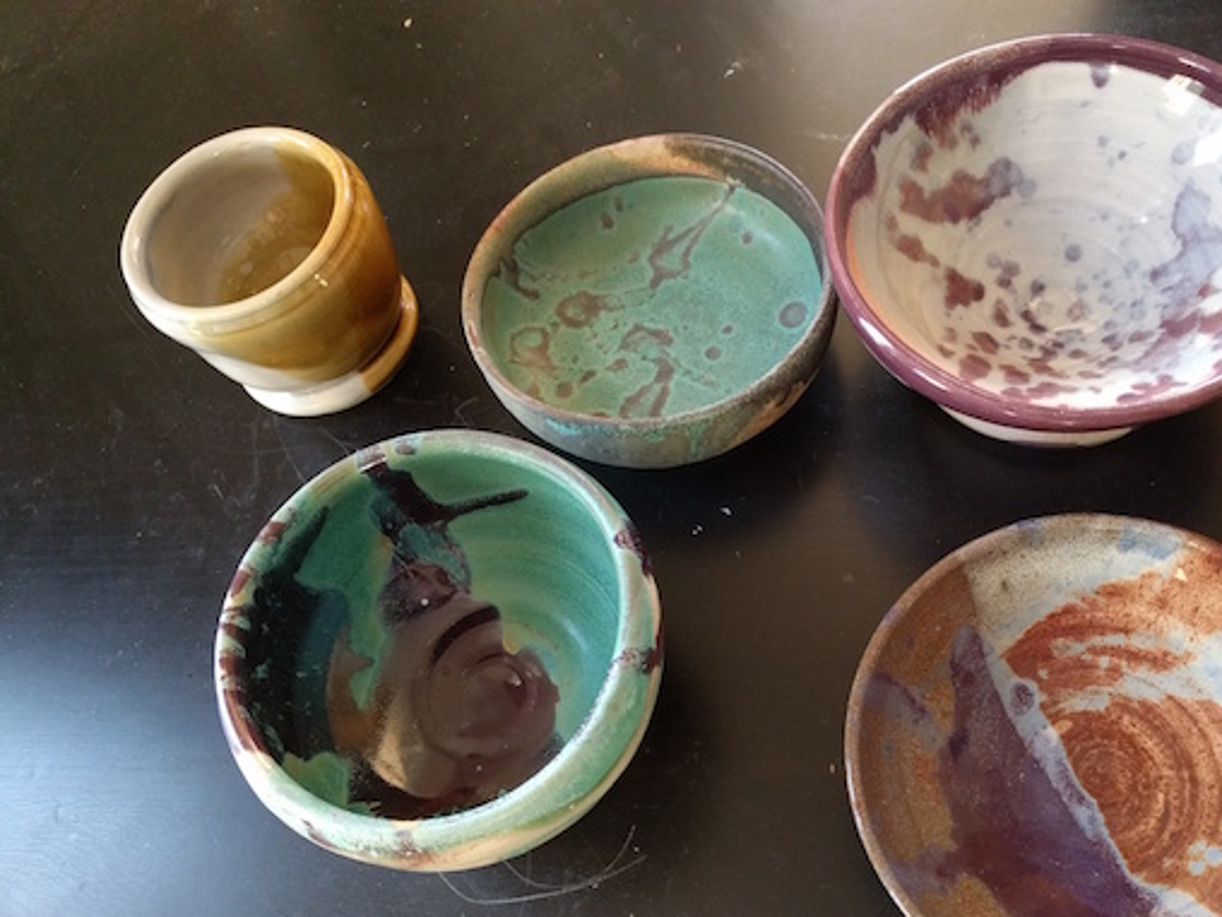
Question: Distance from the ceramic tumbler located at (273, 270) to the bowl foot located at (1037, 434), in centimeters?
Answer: 26.9 cm

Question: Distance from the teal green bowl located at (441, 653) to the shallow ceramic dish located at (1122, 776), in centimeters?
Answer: 21.4 cm

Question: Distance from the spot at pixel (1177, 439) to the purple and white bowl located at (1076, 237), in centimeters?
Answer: 7.9 cm

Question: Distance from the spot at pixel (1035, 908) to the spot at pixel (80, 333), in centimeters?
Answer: 40.9 cm

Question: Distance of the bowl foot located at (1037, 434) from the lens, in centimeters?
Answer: 48.9 cm

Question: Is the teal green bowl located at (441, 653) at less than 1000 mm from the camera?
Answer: yes

